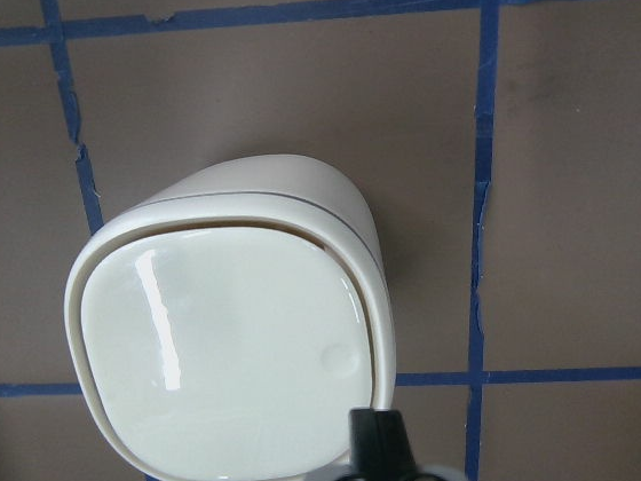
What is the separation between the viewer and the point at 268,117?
312mm

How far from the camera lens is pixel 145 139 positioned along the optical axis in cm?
32.2

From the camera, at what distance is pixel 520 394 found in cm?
36.1

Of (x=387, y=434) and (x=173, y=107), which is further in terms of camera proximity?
(x=173, y=107)

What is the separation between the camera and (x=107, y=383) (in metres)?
0.216

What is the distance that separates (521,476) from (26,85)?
421 mm

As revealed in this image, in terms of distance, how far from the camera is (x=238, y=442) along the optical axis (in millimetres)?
222

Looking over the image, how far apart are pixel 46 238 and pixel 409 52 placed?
0.254 meters

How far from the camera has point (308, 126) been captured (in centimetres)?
31.2

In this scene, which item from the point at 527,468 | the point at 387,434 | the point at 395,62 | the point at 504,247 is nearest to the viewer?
the point at 387,434

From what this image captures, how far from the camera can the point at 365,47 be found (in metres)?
0.295

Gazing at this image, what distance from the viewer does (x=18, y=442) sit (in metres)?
0.409

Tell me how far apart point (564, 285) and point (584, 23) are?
0.510ft

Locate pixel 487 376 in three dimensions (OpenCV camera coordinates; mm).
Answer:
(114, 93, 358)

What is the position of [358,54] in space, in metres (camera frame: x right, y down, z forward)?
(0.021, -0.104, 0.297)

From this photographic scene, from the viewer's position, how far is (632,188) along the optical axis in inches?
12.15

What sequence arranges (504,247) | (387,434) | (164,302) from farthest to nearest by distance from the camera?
(504,247)
(164,302)
(387,434)

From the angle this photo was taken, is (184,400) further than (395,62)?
No

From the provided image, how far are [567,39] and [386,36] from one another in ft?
0.324

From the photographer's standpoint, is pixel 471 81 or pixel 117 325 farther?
pixel 471 81

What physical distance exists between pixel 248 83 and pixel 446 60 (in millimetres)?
113

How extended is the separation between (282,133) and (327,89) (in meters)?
0.037

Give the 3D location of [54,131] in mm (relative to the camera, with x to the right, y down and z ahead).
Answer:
(-159, -65, 322)
